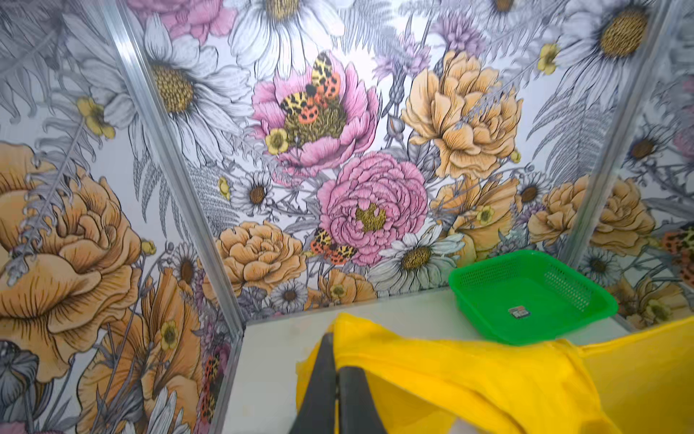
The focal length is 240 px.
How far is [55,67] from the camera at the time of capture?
358 millimetres

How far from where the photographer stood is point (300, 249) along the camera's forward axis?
767mm

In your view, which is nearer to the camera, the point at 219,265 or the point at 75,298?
the point at 75,298

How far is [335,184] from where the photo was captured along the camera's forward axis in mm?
689

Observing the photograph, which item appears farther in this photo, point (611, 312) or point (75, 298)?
point (611, 312)

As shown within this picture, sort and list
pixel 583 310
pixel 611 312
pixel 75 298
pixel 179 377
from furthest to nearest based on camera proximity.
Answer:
1. pixel 583 310
2. pixel 611 312
3. pixel 179 377
4. pixel 75 298

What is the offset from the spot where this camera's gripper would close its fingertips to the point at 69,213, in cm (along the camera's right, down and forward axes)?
(-38.7, -4.4, 25.8)

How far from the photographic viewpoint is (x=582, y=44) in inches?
23.62

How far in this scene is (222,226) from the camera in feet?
2.31

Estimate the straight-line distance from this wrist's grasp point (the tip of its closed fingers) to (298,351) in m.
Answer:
0.73

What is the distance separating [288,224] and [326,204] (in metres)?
0.12

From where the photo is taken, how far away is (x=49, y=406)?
0.30 meters

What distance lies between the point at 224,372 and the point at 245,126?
67.6cm

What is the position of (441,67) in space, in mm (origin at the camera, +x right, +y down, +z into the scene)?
(252, -323, 593)

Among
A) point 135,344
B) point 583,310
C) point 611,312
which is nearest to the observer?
point 135,344

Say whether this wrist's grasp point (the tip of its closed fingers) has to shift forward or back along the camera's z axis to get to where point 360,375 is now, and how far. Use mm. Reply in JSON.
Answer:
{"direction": "back", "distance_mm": 23}

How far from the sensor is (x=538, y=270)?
0.83 metres

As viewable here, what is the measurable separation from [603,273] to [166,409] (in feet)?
4.14

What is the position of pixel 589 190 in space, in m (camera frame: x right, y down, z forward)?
(0.804, -0.054, 0.777)

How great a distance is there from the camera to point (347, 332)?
9.3cm

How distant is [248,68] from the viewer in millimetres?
549

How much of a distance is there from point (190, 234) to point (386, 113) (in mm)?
596

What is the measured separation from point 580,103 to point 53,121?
112.1 centimetres

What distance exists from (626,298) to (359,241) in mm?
824

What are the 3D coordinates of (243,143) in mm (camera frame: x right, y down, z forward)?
(-239, -153, 615)

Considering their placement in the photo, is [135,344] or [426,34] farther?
[426,34]

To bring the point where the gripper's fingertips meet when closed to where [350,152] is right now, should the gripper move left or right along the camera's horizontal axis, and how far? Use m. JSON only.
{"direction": "right", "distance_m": 0.033}
